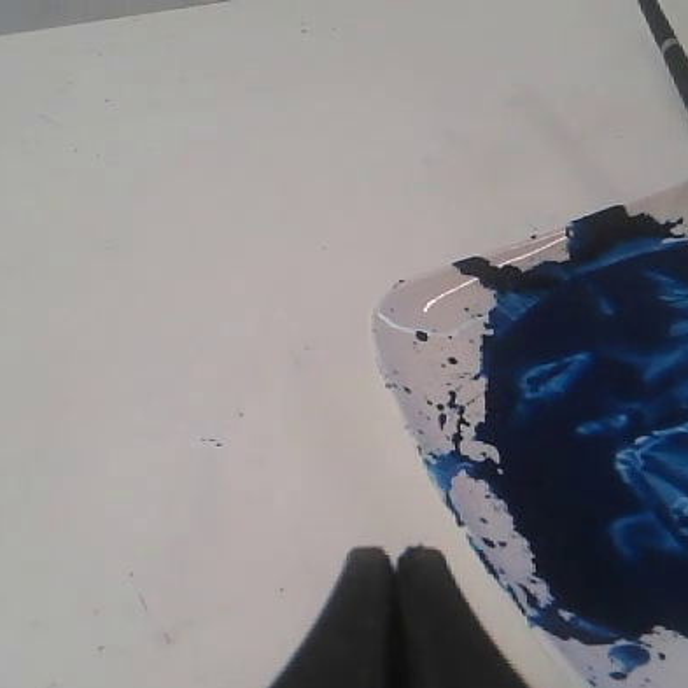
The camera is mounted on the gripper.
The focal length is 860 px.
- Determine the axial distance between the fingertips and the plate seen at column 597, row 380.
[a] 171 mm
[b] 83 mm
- a
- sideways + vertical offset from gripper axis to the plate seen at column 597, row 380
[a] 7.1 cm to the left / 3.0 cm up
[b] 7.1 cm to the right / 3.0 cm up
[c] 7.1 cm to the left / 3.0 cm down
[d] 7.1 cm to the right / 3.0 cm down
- d
